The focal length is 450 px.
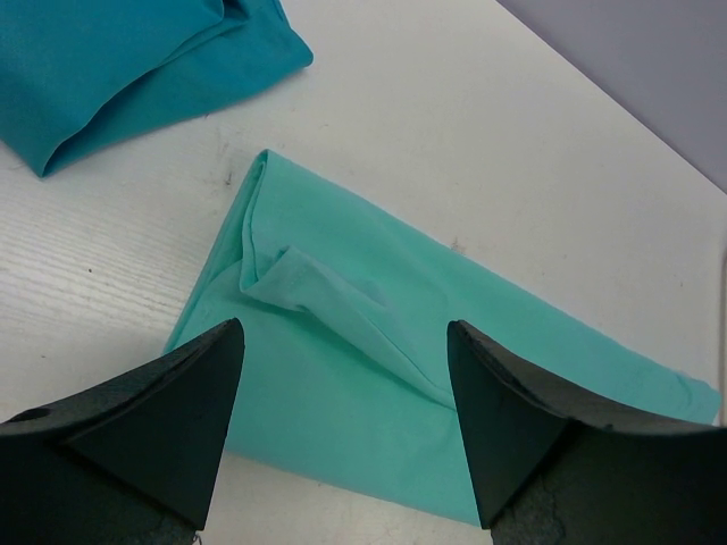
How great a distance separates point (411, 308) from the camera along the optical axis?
0.344 m

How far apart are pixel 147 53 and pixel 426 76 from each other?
231mm

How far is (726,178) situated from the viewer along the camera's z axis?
61.9cm

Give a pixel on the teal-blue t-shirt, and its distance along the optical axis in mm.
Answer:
(115, 68), 215 mm

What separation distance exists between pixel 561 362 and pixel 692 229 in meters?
0.328

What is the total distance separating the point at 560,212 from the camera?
17.70 inches

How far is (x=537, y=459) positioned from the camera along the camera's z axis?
7.4cm

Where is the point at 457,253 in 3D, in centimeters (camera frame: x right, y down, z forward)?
(8.0, -2.0, 37.3)

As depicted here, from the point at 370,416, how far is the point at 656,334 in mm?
392

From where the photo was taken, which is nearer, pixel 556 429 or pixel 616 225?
pixel 556 429

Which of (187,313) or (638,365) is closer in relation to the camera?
(187,313)

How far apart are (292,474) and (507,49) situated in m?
0.424

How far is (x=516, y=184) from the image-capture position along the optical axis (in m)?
0.421

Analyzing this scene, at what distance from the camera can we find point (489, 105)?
41.3 cm

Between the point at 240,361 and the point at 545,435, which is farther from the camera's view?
the point at 240,361

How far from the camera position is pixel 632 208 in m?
0.517

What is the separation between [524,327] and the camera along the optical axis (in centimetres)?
40.3

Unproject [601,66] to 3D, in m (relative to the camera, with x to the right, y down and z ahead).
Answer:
(0.265, -0.233, 0.486)
